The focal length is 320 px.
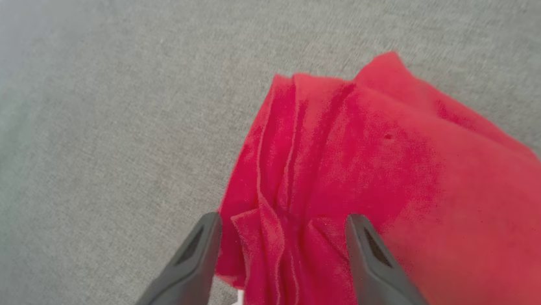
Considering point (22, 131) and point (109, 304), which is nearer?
point (109, 304)

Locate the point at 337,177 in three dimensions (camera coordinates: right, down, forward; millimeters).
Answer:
(24, 9, 114)

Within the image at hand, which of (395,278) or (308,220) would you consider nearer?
(395,278)

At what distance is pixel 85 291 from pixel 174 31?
17.9cm

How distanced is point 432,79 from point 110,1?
27.9 cm

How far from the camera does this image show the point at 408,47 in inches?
6.31

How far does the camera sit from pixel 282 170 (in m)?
0.116

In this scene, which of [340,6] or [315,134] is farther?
[340,6]

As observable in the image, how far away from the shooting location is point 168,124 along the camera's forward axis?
7.82 inches

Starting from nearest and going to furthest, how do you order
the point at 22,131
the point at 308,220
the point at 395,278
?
the point at 395,278 → the point at 308,220 → the point at 22,131

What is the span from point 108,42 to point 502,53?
26.7 centimetres

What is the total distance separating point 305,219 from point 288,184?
0.014 metres

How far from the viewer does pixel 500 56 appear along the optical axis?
14.2 cm

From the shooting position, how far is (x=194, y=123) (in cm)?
19.1

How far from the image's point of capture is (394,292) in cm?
7.2

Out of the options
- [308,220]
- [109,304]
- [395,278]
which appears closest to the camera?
[395,278]

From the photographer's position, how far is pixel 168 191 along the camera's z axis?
0.180 metres

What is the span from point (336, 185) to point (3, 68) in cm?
38.3

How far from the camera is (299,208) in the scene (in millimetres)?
114

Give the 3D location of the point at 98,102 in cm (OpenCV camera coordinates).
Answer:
(-12.4, -3.6, 23.5)

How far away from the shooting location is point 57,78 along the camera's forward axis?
0.272 m

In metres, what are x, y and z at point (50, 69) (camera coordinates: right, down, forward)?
(-0.191, -0.072, 0.283)

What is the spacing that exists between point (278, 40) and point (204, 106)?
5.9 cm
